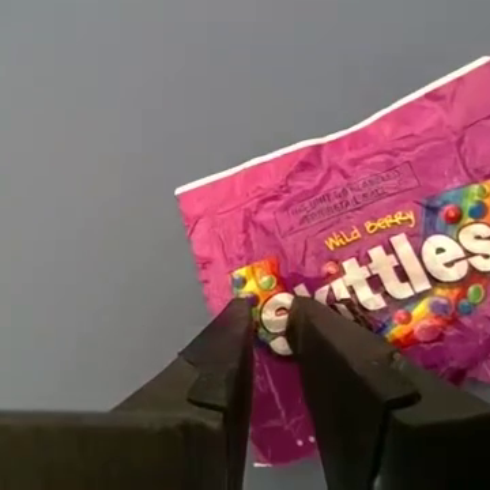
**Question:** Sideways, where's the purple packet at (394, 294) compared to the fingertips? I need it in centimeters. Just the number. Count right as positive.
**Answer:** 2.6

